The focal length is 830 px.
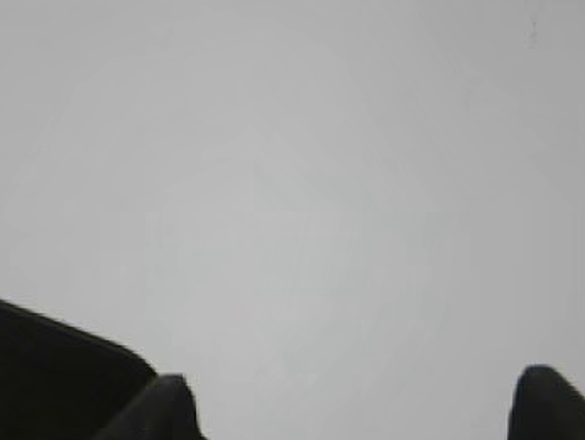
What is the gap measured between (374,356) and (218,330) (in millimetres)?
64

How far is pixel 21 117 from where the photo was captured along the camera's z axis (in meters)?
0.39

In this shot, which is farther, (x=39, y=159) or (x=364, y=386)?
(x=39, y=159)

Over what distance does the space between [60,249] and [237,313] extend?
0.271ft

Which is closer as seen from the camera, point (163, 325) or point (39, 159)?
point (163, 325)

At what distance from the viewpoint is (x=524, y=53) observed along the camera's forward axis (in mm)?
381

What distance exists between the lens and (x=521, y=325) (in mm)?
321

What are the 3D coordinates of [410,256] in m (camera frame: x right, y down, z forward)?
(0.049, 0.015, 0.340)

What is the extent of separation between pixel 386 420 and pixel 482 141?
5.17 inches

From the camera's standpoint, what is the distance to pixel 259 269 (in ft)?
1.13

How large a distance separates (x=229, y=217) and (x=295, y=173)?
0.04 meters

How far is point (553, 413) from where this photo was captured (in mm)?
98

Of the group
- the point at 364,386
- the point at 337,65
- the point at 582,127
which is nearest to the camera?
the point at 364,386

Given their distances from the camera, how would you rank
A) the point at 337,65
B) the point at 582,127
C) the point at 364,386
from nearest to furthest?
the point at 364,386
the point at 582,127
the point at 337,65

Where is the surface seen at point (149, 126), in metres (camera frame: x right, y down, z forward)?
(-0.064, -0.042, 0.384)

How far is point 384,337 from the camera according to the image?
12.82 inches

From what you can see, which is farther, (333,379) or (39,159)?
(39,159)

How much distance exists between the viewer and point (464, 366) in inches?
12.46

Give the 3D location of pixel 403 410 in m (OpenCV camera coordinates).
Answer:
(0.042, 0.073, 0.312)

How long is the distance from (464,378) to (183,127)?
0.17 m

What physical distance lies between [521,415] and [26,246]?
11.50 inches

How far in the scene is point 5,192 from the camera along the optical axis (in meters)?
0.38

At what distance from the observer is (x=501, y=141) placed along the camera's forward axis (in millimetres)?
361
